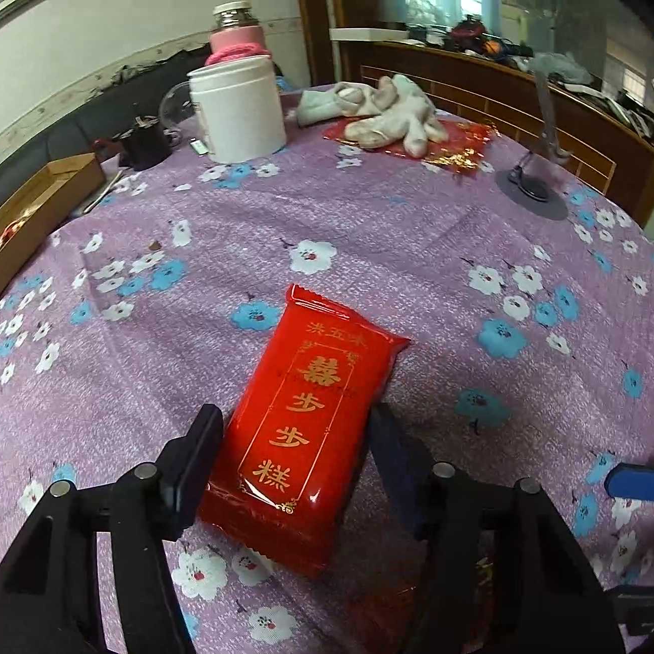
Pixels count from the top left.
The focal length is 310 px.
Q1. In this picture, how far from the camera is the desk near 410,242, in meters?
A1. About 0.171 meters.

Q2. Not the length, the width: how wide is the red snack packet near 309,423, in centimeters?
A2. About 5.3 centimeters.

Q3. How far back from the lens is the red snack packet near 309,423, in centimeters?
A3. About 11.1 centimeters.

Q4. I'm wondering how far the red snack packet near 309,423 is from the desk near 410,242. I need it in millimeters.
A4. About 123 millimeters.

